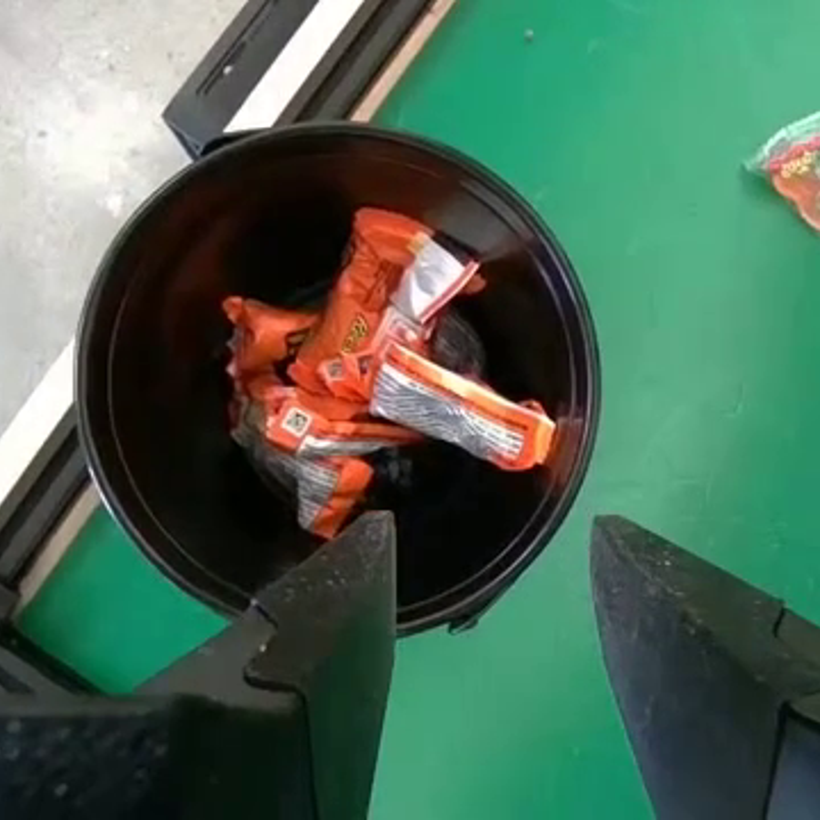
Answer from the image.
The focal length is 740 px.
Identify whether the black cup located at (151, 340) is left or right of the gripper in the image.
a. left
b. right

a.

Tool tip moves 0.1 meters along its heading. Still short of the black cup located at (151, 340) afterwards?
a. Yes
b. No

a.

